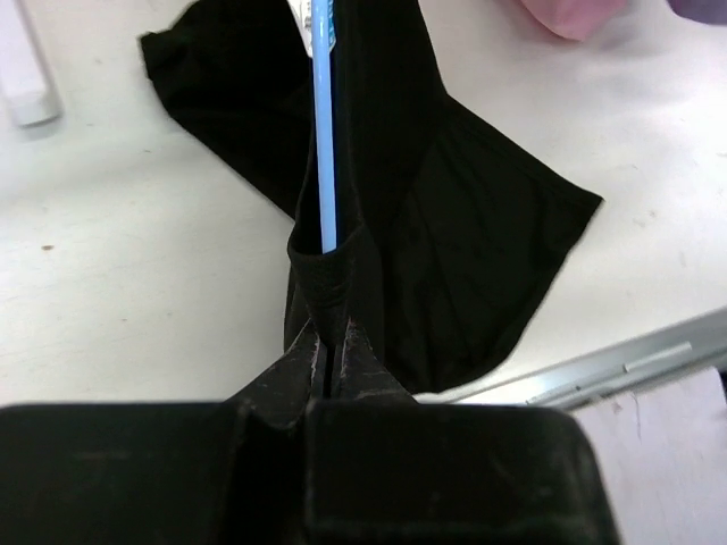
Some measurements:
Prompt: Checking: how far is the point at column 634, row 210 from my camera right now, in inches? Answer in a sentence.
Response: Looking through the camera, the point at column 634, row 210 is about 16.5 inches away.

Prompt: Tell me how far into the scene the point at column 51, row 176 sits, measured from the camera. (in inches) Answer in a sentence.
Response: The distance between the lens and the point at column 51, row 176 is 13.4 inches.

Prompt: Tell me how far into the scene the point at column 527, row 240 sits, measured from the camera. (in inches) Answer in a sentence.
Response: The point at column 527, row 240 lies at roughly 15.3 inches from the camera.

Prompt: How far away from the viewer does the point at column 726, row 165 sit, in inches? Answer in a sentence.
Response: Looking through the camera, the point at column 726, row 165 is about 17.2 inches away.

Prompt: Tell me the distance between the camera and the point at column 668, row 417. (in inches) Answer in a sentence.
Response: From the lens, the point at column 668, row 417 is about 16.1 inches away.

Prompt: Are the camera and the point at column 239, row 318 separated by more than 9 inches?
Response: yes

